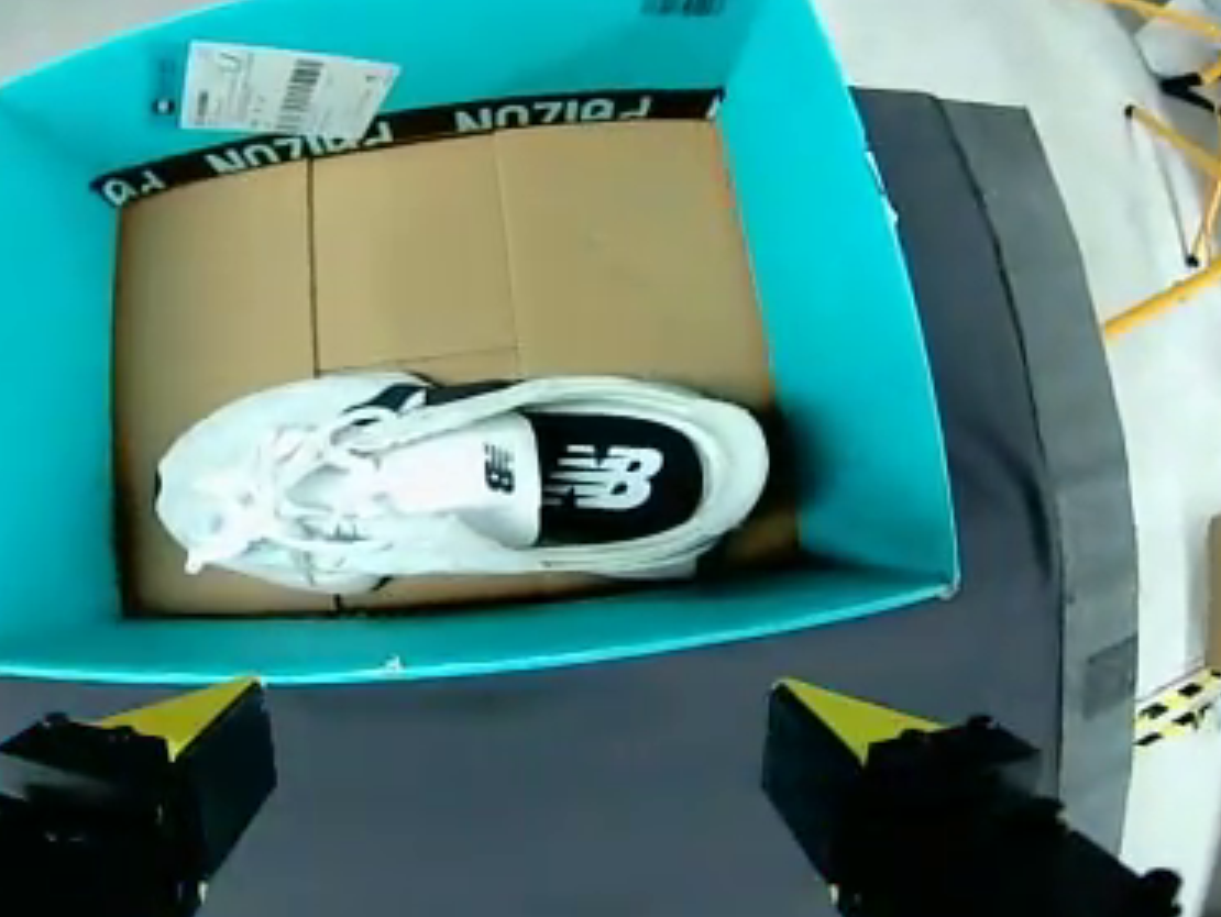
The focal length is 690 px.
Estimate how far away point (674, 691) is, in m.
0.354
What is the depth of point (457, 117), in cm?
37.1
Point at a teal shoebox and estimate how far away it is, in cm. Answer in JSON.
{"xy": [387, 57], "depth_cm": 30.7}
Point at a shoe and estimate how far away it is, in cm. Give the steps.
Pixel: (334, 483)
Endpoints: (462, 387), (462, 572)
Span in pixels = 572 - 387 = 185 px
Actual span ~ 7.7 cm
Depth = focal length * actual span / span in pixels = 690 * 7.7 / 185 = 28.7 cm
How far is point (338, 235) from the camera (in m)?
0.387
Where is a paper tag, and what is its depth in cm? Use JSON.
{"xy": [242, 87], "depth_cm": 30.5}
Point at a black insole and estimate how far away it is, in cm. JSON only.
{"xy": [622, 476], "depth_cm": 31.7}
